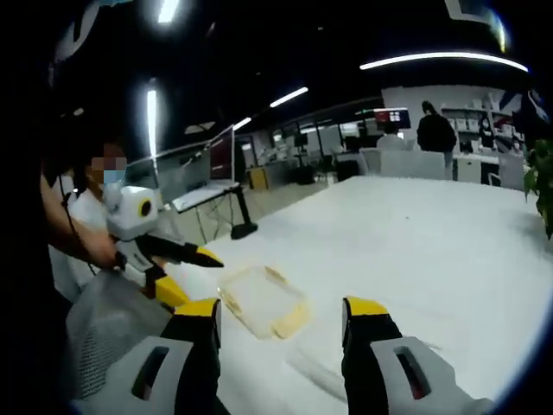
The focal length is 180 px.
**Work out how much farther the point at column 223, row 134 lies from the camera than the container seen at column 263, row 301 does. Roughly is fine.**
44 centimetres

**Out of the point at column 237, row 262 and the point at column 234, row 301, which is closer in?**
The point at column 234, row 301

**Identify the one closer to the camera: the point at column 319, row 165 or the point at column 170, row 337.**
The point at column 170, row 337

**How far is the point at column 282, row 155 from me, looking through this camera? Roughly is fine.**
534 centimetres

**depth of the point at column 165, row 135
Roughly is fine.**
410 centimetres

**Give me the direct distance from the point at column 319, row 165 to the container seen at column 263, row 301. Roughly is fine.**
506 centimetres

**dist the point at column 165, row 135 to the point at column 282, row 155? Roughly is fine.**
355 centimetres

